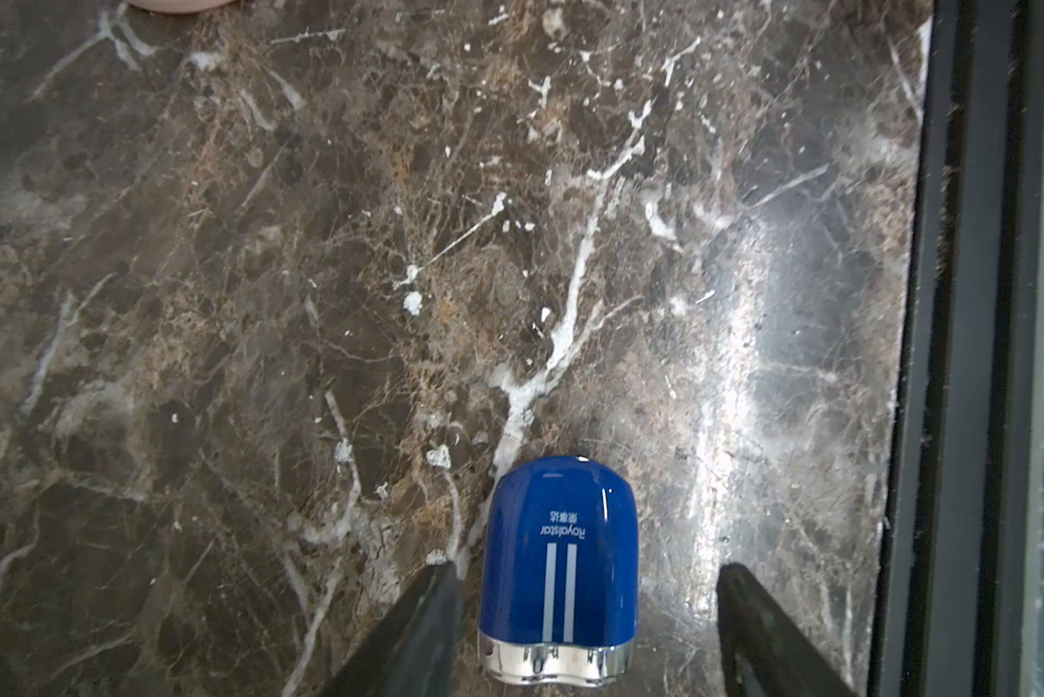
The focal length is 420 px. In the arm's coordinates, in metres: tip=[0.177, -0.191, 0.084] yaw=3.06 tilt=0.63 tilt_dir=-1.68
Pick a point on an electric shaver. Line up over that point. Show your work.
Electric shaver: pixel (560, 569)
Spot straight below the gripper: (582, 527)
Offset right in the picture ≈ -0.007 m
Offset up in the picture ≈ -0.013 m
Picture right, in the arm's axes = (cos(yaw), sin(yaw)) = (cos(3.06), sin(3.06)) = (-0.997, 0.082)
Picture up, in the arm's axes = (-sin(yaw), cos(yaw)) = (-0.082, -0.997)
Move = offset right × picture right + offset up × picture up = -0.007 × (-0.997, 0.082) + (-0.013) × (-0.082, -0.997) = (0.008, 0.012) m
Goal = tip + move = (0.177, -0.191) + (0.008, 0.012) = (0.185, -0.179) m
Distance to move = √(0.008² + 0.012²) = 0.014 m
Lined up already (within 0.02 m)? 0.014 < 0.02, so yes
